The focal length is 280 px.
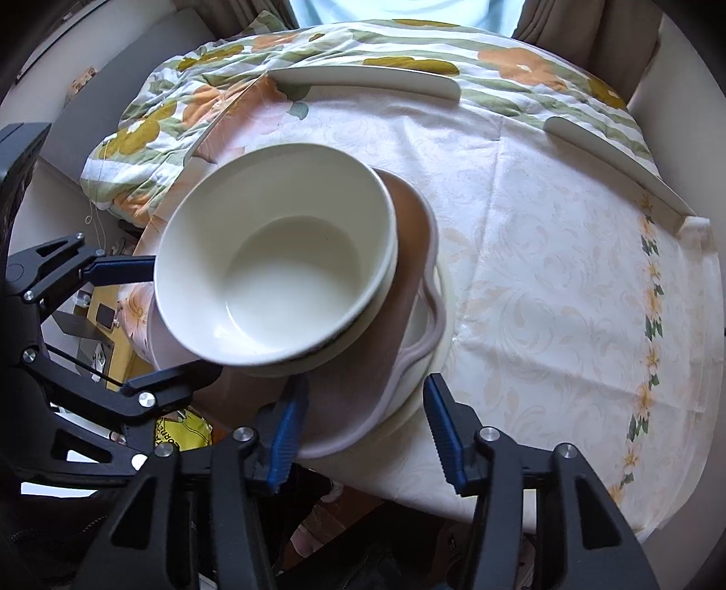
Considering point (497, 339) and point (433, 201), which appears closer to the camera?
point (497, 339)

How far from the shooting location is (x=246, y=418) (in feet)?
0.388

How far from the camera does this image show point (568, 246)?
0.629 feet

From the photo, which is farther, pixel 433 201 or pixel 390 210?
pixel 433 201

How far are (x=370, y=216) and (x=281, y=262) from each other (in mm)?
57

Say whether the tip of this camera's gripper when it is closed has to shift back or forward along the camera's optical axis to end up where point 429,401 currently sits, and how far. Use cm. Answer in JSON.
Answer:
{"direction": "back", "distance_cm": 2.3}

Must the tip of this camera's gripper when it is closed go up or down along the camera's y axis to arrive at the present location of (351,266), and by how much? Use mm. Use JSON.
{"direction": "up", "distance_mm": 59}

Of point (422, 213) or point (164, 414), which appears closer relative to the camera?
point (164, 414)

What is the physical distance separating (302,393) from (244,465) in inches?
1.62

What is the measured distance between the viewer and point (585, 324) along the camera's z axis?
0.570 ft

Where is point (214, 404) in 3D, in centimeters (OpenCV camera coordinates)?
(-7.6, 4.8, 12.1)

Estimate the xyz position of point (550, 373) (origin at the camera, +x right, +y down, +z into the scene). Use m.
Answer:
(0.138, 0.047, 0.169)

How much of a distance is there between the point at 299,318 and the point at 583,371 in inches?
8.31

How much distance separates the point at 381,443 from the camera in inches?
6.80

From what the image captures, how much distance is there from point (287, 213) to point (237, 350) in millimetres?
83

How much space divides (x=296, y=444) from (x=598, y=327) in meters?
0.236

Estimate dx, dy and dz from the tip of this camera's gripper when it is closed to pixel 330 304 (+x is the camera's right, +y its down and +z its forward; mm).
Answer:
(-18, -39, 9)

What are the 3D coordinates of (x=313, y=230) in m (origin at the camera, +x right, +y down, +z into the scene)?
(-0.028, -0.044, 0.148)

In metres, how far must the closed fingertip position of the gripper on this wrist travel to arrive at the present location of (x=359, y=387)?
0.018

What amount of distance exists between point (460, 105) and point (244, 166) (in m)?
0.256

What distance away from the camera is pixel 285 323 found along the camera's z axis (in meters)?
0.137

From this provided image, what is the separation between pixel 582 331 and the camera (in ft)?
0.567

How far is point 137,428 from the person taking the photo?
0.238 feet

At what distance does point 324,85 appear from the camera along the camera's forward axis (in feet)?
0.912

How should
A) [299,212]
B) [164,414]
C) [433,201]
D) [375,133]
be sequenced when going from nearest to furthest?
[164,414] → [299,212] → [433,201] → [375,133]

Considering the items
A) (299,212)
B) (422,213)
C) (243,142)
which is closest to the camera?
(422,213)

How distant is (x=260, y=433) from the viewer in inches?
3.06
